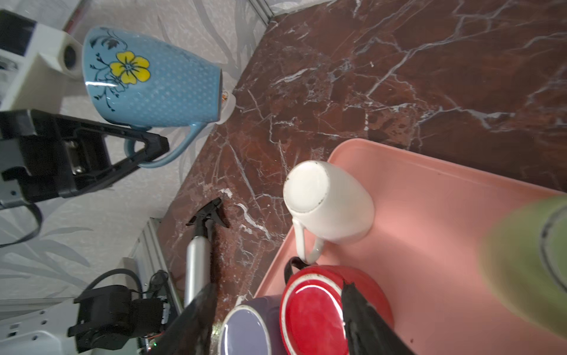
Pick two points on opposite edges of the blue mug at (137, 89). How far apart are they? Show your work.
Actual size ≈ 9.6 cm
Endpoints: (102, 117), (188, 51)
Apparent size = sqrt((188 - 102)^2 + (117 - 51)^2) = 108 px
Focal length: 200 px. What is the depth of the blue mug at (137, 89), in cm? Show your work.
Depth = focal length * actual size / apparent size = 200 * 9.6 / 108 = 17.8 cm
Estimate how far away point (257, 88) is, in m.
0.522
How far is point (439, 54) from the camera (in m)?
0.266
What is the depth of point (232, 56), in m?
0.647
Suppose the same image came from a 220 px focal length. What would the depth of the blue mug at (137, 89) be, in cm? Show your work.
Depth = focal length * actual size / apparent size = 220 * 9.6 / 108 = 19.6 cm
